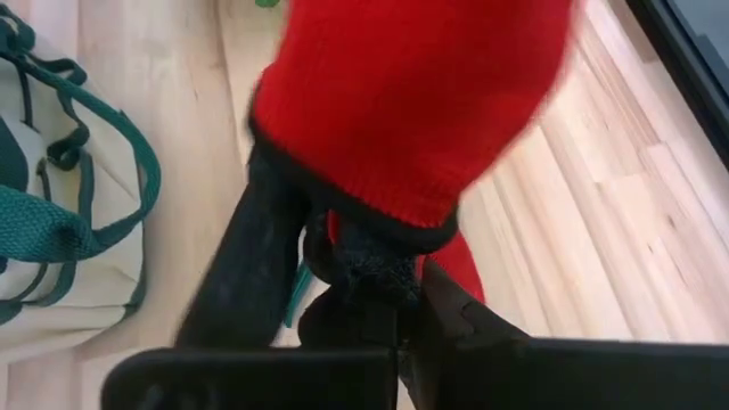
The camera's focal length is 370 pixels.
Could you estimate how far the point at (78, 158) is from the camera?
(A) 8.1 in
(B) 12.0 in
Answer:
A
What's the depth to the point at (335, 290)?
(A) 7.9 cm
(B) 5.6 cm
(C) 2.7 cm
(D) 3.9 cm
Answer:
A
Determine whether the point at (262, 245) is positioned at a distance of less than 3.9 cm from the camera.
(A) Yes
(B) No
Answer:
B
